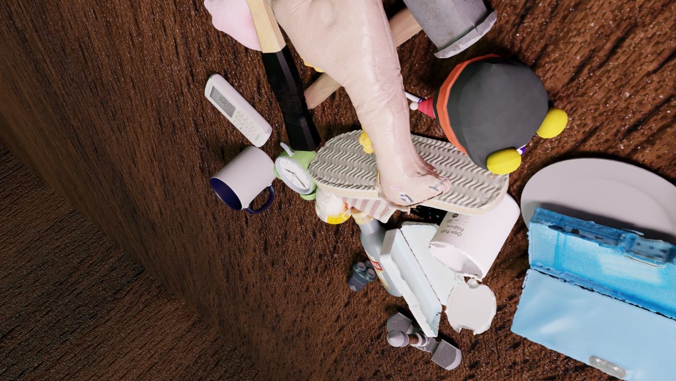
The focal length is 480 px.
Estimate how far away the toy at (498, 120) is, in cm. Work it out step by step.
Opposite edges: (451, 144), (536, 74)
Actual size across the view ≈ 10.6 cm
Apparent size = √((536 − 451)² + (144 − 74)²) = 110 px
Distance from the camera = focal length × actual size ÷ apparent size = 480 × 10.6 ÷ 110 = 46.3 cm
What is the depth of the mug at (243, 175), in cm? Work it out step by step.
Opposite edges: (223, 202), (272, 160)
Actual size across the view ≈ 12.0 cm
Apparent size = √((272 − 223)² + (202 − 160)²) = 65 px
Distance from the camera = focal length × actual size ÷ apparent size = 480 × 12.0 ÷ 65 = 88.6 cm
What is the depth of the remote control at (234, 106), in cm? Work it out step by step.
Opposite edges: (208, 80), (267, 140)
Actual size across the view ≈ 14.3 cm
Apparent size = √((267 − 208)² + (140 − 80)²) = 84 px
Distance from the camera = focal length × actual size ÷ apparent size = 480 × 14.3 ÷ 84 = 81.7 cm
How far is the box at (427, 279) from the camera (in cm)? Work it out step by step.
Opposite edges: (385, 232), (437, 334)
Actual size across the view ≈ 17.8 cm
Apparent size = √((437 − 385)² + (334 − 232)²) = 114 px
Distance from the camera = focal length × actual size ÷ apparent size = 480 × 17.8 ÷ 114 = 74.9 cm
